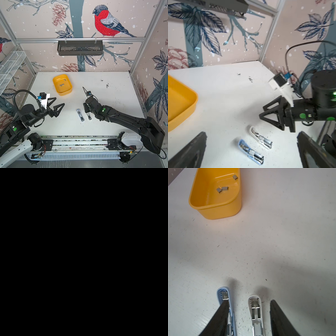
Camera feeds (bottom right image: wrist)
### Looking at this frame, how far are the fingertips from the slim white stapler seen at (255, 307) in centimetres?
12.5

